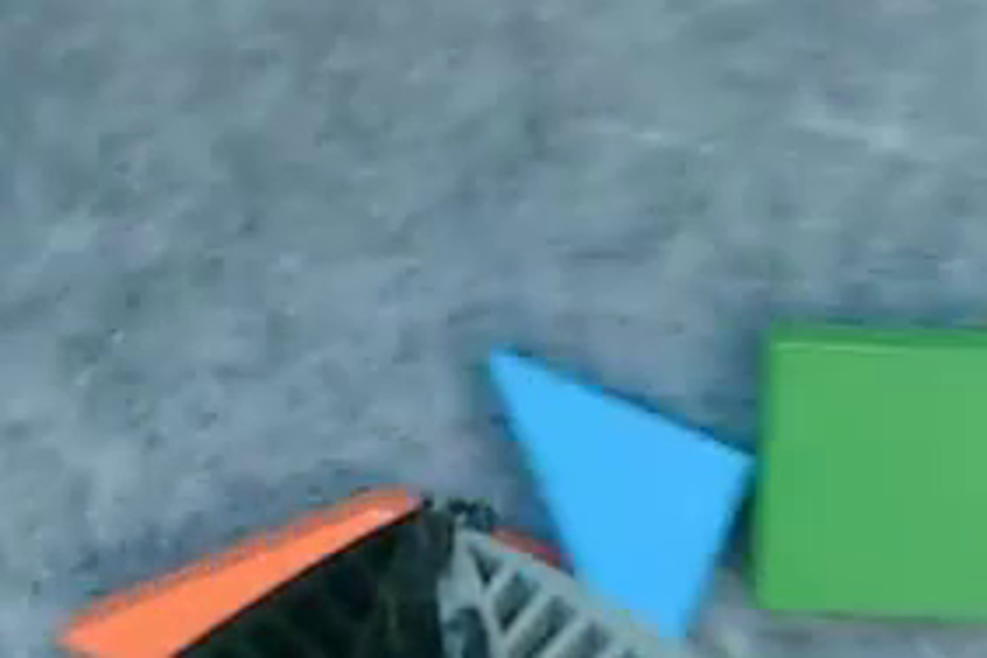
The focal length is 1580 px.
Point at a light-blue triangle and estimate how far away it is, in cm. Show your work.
Position in the image: (642, 495)
Opposite edges: (566, 550), (628, 405)
Apparent size = sqrt((628 - 566)^2 + (550 - 405)^2) = 158 px
Physical size ≈ 1.8 cm
Depth = focal length * physical size / apparent size = 1580 * 1.8 / 158 = 18.0 cm
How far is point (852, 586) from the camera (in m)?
0.187
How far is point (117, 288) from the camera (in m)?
0.196
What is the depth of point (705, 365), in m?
0.190
